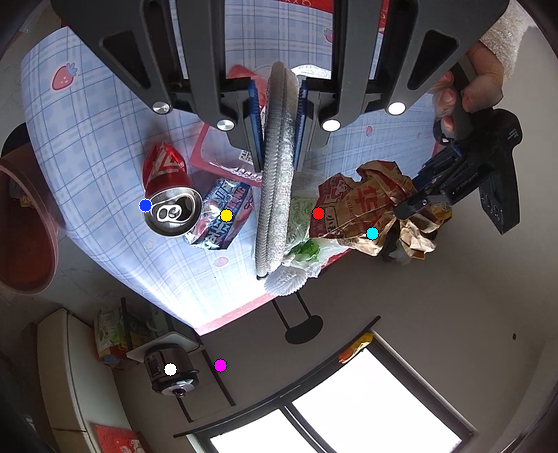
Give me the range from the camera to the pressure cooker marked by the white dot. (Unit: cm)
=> 77.4
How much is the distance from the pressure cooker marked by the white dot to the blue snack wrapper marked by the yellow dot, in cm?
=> 99.7
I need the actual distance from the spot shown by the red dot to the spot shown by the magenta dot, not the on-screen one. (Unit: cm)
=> 133.9
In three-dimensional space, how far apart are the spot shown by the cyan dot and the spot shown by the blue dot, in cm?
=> 23.0
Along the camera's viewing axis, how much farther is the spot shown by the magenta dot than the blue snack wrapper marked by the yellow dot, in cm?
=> 80.4
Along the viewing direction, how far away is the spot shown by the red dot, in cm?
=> 25.3
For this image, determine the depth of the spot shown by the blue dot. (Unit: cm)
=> 15.3
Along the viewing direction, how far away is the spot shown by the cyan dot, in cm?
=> 22.8
